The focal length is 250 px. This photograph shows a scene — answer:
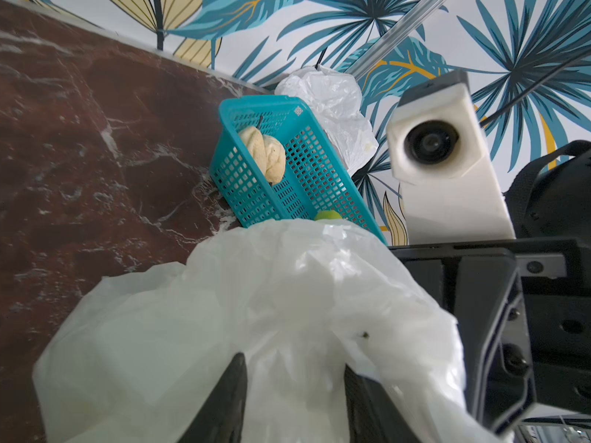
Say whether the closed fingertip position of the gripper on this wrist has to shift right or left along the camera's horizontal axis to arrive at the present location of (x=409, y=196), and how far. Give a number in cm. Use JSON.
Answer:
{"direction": "right", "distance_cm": 5.9}

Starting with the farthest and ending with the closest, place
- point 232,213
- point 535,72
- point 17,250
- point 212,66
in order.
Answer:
1. point 535,72
2. point 212,66
3. point 232,213
4. point 17,250

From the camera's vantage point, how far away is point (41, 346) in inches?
7.61

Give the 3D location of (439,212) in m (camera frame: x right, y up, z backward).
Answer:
(0.075, 0.005, -0.128)

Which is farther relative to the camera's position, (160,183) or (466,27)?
(466,27)

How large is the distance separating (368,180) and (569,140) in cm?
45.8

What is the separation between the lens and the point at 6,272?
0.195 m

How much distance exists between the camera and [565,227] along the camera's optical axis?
0.148 m

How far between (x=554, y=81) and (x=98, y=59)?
867 millimetres

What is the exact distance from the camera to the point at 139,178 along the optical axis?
0.987 feet

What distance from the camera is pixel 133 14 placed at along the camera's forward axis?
0.371 metres

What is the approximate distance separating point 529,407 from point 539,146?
0.711 metres

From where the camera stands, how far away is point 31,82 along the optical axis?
256 mm

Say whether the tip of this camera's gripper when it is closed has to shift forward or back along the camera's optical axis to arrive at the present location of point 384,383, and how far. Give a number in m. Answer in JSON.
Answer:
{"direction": "back", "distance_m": 0.020}

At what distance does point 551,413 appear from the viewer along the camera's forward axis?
0.366 feet

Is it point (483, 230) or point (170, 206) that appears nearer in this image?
point (483, 230)

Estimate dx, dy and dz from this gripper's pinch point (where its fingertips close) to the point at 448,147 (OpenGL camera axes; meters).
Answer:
(0.065, 0.080, -0.010)

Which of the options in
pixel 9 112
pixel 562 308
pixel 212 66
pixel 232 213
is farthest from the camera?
pixel 212 66

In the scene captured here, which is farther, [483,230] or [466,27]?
[466,27]

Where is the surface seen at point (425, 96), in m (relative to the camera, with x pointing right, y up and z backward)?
(0.056, 0.050, -0.106)

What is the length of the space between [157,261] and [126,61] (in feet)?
0.916

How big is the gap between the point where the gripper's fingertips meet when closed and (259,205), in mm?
255

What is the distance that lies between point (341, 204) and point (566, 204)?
1.275 ft

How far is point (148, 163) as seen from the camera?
1.038 ft

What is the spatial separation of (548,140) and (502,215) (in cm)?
68.0

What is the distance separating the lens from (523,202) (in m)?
0.168

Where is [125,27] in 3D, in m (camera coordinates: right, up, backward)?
(-0.260, 0.278, -0.379)
